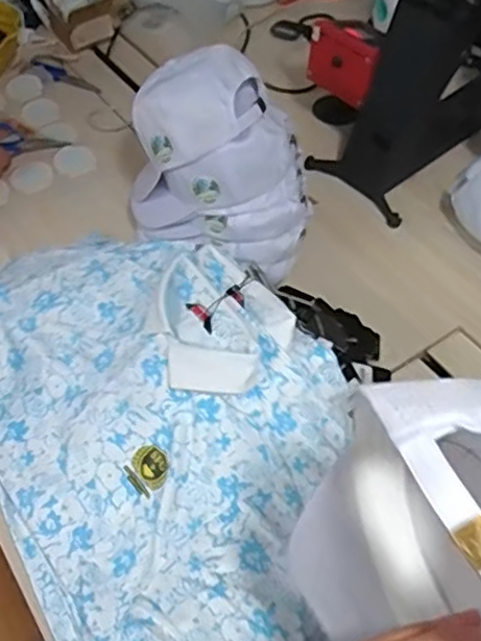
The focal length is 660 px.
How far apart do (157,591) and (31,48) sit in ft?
3.56

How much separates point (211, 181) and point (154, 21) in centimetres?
72.4

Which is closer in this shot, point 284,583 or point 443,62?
point 284,583

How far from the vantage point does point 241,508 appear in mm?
712

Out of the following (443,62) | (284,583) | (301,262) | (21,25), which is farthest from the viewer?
(21,25)

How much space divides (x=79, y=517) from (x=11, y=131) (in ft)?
2.16

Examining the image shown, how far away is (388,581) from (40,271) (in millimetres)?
601

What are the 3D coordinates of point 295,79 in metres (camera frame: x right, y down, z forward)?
(0.108, -0.487, 1.352)

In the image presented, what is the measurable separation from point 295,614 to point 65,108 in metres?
0.95

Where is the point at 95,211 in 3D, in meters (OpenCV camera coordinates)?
(-0.246, -0.186, 1.096)

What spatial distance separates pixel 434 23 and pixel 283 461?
63.7cm

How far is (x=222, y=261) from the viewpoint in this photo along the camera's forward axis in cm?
80.4

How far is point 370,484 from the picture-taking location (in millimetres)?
449

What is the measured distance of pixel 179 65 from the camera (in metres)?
0.82

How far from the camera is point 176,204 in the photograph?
920 millimetres

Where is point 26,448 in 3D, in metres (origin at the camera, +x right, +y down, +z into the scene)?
(-0.257, 0.154, 0.775)

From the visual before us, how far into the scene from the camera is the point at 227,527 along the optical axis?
2.304 feet

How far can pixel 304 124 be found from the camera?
4.164 ft

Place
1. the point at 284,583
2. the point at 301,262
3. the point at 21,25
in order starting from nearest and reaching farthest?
the point at 284,583, the point at 301,262, the point at 21,25

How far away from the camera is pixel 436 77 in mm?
973

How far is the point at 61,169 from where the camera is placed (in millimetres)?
1123

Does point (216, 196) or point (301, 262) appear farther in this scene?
point (301, 262)

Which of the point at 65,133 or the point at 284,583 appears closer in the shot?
the point at 284,583
